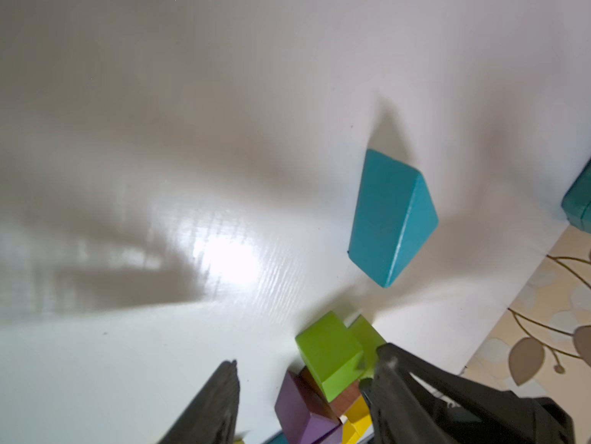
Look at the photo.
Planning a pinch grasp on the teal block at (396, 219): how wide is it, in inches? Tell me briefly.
To grasp the teal block at (396, 219), the gripper must open about 1.6 in.
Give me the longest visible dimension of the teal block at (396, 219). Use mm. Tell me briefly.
The longest visible dimension of the teal block at (396, 219) is 58 mm.
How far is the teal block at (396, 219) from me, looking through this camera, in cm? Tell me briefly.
From the viewpoint of this photo, the teal block at (396, 219) is 11.3 cm away.
